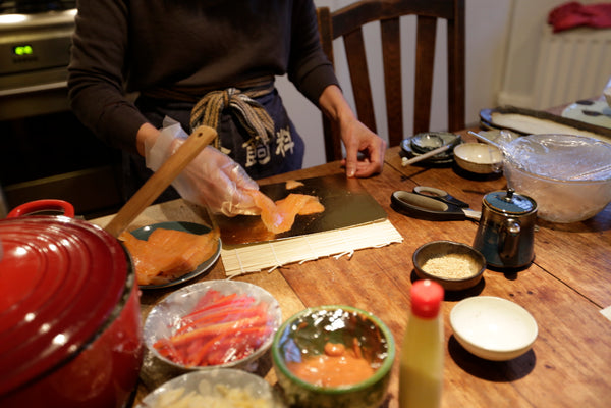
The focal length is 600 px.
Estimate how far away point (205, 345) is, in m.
0.649
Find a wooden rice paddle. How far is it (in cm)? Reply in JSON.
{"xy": [161, 180], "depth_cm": 66.9}
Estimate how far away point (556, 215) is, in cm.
89.3
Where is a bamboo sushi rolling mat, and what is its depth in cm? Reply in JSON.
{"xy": [307, 248], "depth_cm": 85.5}
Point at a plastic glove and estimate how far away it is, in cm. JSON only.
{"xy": [205, 174], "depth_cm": 88.6}
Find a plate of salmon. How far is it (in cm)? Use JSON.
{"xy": [171, 252], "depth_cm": 81.6}
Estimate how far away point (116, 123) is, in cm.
98.7
